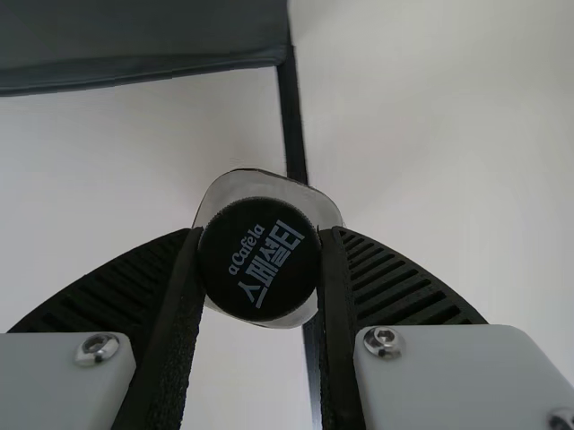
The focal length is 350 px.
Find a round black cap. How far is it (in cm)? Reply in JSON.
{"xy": [260, 245], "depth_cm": 10.4}
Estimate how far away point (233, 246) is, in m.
0.104
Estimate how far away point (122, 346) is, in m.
0.064
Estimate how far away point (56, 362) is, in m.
0.060
